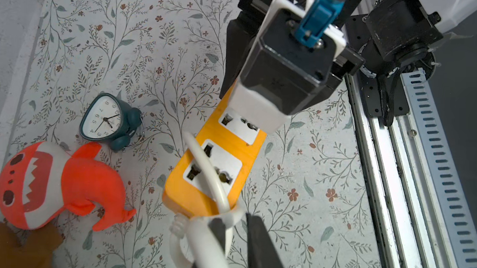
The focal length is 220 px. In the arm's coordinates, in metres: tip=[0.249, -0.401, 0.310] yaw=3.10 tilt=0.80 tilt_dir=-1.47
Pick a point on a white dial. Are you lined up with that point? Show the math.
White dial: at (103, 120)
Where the gripper would land if it went straight down: (267, 193)
Offset right in the picture ≈ -0.293 m
Offset up in the picture ≈ 0.119 m
Picture right, in the arm's axes = (cos(yaw), sin(yaw)) = (cos(3.10), sin(3.10)) = (-0.999, 0.042)
Picture up, in the arm's axes = (-sin(yaw), cos(yaw)) = (-0.042, -0.999)
Move = offset right · picture right + offset up · picture up = -0.293 · (-0.999, 0.042) + 0.119 · (-0.042, -0.999) = (0.288, -0.131) m
New position = tip + move = (0.249, -0.401) + (0.288, -0.131) = (0.537, -0.532) m
Length of the move = √(0.288² + (-0.131)²) = 0.316 m
Lined up (within 0.02 m)? 0.316 ≥ 0.02, so no
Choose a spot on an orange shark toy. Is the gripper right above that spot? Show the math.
Orange shark toy: at (49, 182)
Where the gripper would land if it went straight down: (267, 193)
Offset right in the picture ≈ -0.334 m
Offset up in the picture ≈ 0.018 m
Picture right, in the arm's axes = (cos(yaw), sin(yaw)) = (cos(3.10), sin(3.10)) = (-0.999, 0.042)
Picture up, in the arm's axes = (-sin(yaw), cos(yaw)) = (-0.042, -0.999)
Move = offset right · picture right + offset up · picture up = -0.334 · (-0.999, 0.042) + 0.018 · (-0.042, -0.999) = (0.333, -0.032) m
New position = tip + move = (0.249, -0.401) + (0.333, -0.032) = (0.582, -0.433) m
Length of the move = √(0.333² + (-0.032)²) = 0.335 m
Lined up (within 0.02 m)? 0.335 ≥ 0.02, so no
